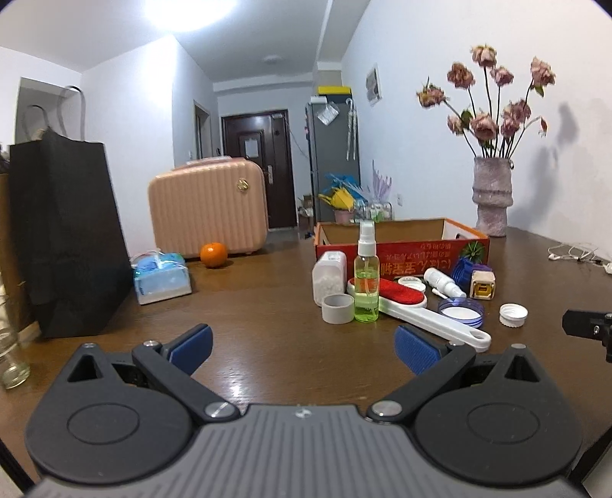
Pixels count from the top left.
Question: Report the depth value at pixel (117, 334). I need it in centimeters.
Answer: 35 centimeters

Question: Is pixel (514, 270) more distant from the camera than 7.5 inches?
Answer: yes

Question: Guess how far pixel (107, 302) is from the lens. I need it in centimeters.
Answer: 41 centimeters

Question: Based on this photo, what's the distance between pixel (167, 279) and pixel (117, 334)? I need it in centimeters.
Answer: 14 centimeters

